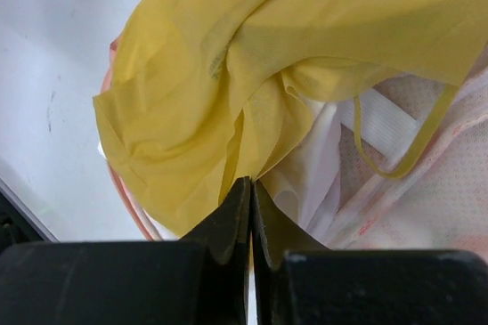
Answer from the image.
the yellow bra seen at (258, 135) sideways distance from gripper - Right 4 mm
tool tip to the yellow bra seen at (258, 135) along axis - 8 mm
